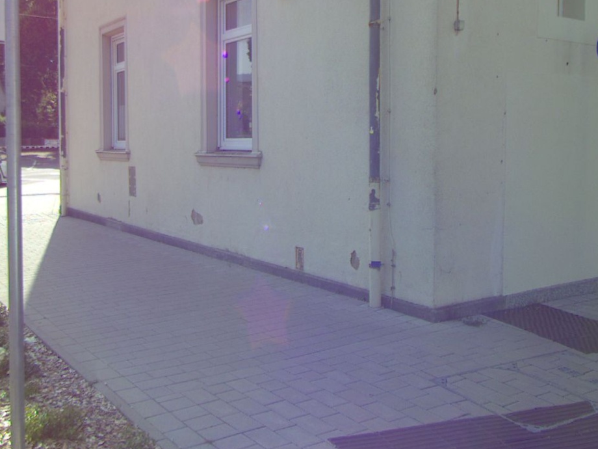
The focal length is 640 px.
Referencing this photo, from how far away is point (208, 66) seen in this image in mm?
8765

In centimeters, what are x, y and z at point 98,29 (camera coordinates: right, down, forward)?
(-387, -359, 1183)

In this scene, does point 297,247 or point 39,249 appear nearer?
point 297,247

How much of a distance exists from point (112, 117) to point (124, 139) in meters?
1.36

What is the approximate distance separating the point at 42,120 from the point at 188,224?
233 feet

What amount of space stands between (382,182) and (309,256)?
4.42ft

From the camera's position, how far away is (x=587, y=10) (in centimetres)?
687

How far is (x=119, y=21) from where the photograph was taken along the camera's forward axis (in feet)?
36.0

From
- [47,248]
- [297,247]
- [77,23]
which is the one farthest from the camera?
[77,23]

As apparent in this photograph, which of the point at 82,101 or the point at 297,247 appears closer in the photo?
the point at 297,247

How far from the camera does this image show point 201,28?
8710 millimetres

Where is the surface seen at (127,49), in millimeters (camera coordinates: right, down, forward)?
(-2991, -2919, 10736)

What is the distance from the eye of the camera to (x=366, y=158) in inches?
242

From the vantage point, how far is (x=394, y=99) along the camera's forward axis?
593 cm

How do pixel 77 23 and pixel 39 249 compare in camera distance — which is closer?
pixel 39 249

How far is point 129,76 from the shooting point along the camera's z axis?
10.8 m

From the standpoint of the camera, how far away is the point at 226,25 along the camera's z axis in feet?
29.0

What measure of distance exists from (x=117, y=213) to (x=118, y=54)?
10.1ft

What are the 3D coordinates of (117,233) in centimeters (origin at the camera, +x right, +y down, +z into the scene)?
(-308, 15, 1068)

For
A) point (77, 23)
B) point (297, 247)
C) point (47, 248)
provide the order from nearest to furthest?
point (297, 247) → point (47, 248) → point (77, 23)

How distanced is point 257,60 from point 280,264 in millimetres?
2360

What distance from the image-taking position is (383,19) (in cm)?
594

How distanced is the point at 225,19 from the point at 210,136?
1.61 m
